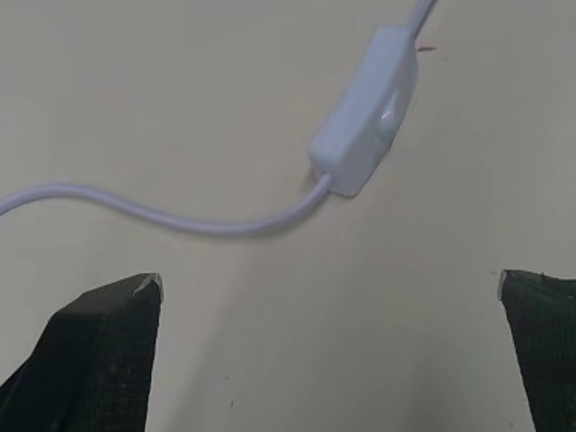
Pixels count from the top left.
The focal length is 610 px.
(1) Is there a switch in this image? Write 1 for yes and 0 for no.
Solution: 1
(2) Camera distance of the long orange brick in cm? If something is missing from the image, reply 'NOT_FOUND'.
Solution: NOT_FOUND
